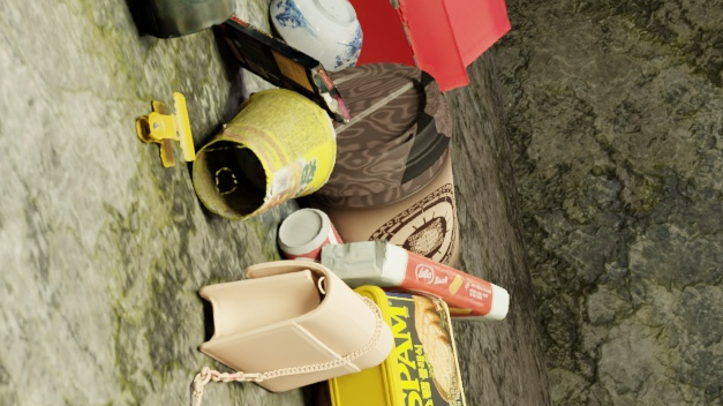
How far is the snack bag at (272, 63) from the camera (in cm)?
92.3
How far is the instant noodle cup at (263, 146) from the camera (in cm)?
87.0
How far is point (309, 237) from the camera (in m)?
1.001
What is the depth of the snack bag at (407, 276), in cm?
103.6
